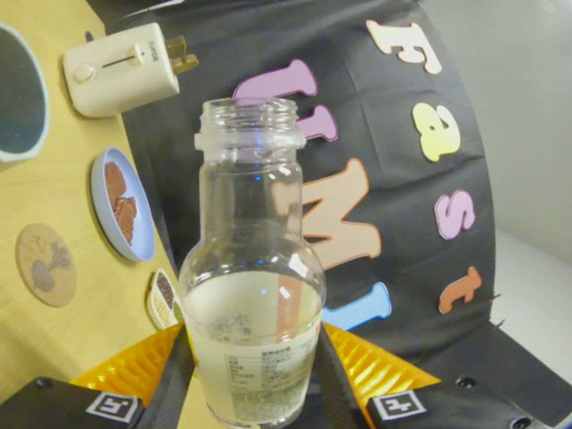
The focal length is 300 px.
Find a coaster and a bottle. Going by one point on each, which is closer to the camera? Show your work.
Coaster: at (44, 254), depth: about 24.5 cm
Bottle: at (250, 272), depth: about 10.3 cm
Compare the depths: 10.3 < 24.5
Closer to the camera: bottle
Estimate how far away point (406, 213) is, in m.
0.987
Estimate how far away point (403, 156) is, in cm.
99.1
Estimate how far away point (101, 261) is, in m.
0.359
